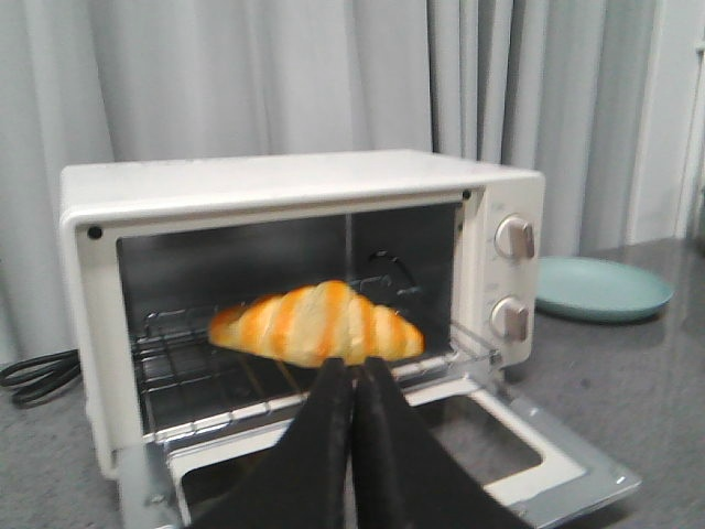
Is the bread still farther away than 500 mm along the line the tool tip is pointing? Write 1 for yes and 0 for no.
0
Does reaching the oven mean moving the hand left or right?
Right
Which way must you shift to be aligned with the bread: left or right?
Left
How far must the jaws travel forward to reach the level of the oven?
267 mm
